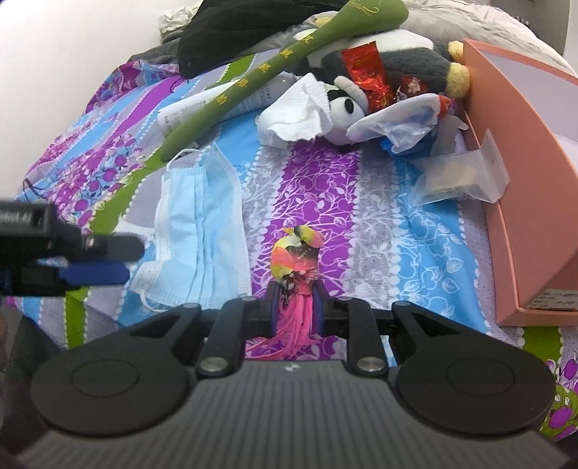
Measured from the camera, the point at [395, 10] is 27.8 cm away.
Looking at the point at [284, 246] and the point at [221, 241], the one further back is the point at [221, 241].
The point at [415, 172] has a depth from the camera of 24.6 cm.
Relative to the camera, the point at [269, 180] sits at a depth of 28.1 cm.
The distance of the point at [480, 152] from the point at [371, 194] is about 13.1 cm.
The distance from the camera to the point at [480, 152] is 22.2 cm.
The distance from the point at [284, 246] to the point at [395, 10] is 38.2 cm.
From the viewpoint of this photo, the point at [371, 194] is 24.2 cm away.
